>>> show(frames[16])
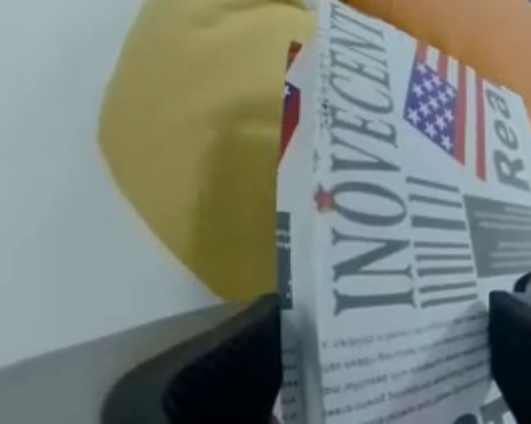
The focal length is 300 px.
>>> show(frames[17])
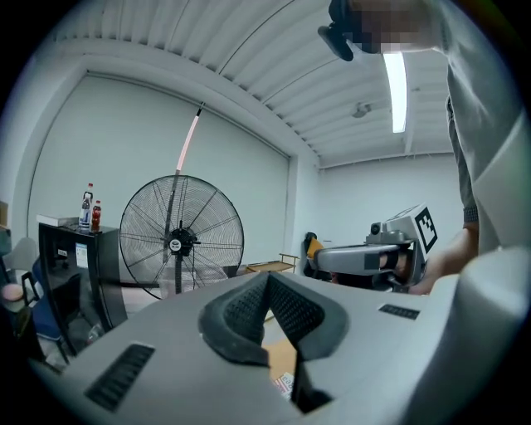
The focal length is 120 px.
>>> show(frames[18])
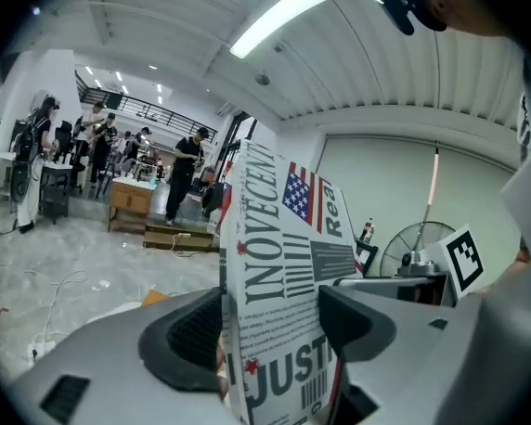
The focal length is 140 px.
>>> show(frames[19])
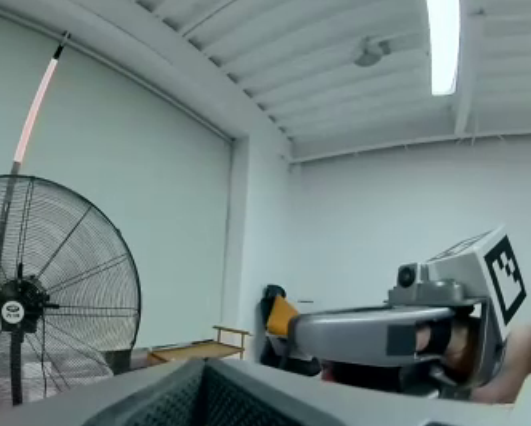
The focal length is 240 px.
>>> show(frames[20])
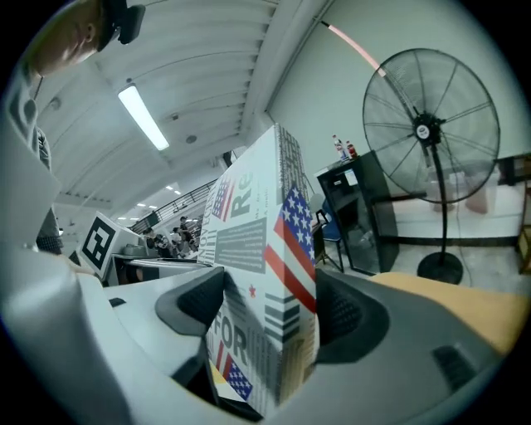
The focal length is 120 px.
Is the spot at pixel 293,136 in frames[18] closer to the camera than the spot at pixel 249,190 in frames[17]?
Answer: no
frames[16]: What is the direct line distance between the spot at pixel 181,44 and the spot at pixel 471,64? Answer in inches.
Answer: 11 in
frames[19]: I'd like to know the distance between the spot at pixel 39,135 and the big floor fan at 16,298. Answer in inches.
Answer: 37 in
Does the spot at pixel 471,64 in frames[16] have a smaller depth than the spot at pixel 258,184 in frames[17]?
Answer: yes
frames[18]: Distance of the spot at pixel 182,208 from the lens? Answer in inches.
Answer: 118 in
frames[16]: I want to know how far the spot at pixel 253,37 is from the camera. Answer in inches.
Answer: 9 in
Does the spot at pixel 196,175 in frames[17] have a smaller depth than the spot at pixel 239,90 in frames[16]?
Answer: no
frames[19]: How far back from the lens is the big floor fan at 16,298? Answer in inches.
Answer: 16 in
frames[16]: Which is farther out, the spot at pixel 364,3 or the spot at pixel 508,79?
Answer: the spot at pixel 364,3
